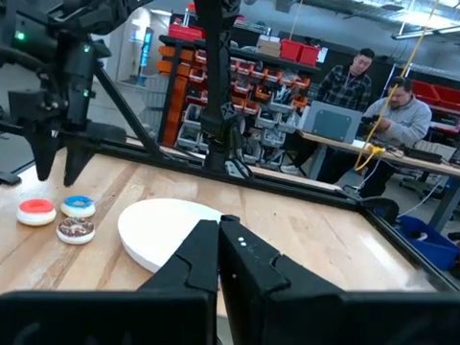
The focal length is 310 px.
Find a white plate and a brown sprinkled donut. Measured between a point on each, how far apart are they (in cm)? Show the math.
White plate: at (158, 220), depth ≈ 47.5 cm
Brown sprinkled donut: at (75, 226), depth ≈ 40.6 cm
Difference across the image ≈ 10.3 cm
Depth difference = 47.5 - 40.6 = 6.9 cm
Distance = √(difference across the image² + depth difference²) = √(10.3² + 6.9²) = 12.4 cm
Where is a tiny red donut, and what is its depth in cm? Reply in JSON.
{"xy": [34, 205], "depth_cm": 42.2}
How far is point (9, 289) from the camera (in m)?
0.30
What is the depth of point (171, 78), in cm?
232.1
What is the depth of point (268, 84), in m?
2.02
